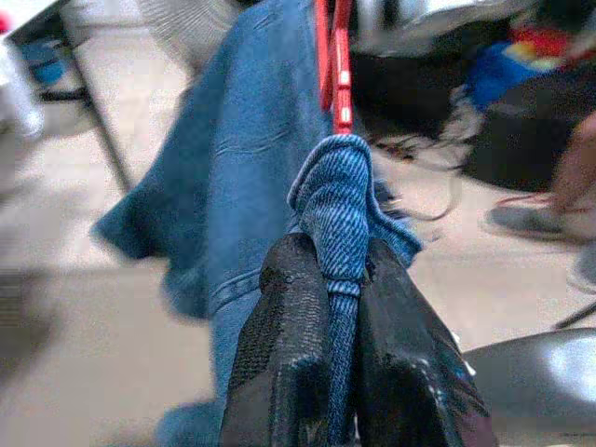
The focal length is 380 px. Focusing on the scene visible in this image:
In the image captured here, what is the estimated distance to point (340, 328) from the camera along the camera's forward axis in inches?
2.72

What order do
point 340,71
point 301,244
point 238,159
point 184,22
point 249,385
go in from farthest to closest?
point 184,22 > point 238,159 > point 340,71 > point 301,244 > point 249,385

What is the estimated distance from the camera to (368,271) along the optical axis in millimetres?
76

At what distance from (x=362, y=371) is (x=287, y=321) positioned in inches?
0.60

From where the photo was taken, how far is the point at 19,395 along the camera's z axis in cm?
85.6

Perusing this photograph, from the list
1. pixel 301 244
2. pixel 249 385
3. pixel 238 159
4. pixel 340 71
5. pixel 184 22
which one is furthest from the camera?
pixel 184 22

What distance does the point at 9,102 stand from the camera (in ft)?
1.705

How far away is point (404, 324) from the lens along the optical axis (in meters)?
0.062

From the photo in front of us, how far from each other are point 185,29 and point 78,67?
26.3cm

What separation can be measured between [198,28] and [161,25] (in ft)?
0.287

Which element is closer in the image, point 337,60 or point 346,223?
point 346,223

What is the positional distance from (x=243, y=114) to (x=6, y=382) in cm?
100.3

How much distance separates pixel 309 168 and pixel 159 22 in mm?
940

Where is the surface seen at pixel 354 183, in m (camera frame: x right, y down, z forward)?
(0.011, -0.008, 0.079)

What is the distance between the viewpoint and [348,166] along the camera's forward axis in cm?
8.0

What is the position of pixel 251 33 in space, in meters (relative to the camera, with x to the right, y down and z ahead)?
(-0.035, -0.137, 0.270)

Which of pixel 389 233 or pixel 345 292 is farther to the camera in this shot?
pixel 389 233

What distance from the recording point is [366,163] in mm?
83

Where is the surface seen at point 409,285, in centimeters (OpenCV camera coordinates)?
(2.1, 1.2, 7.2)

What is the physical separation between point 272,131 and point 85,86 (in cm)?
86.8

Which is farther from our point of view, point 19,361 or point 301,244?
point 19,361

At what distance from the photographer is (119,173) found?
1.042m

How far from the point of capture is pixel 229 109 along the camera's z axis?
0.250 m
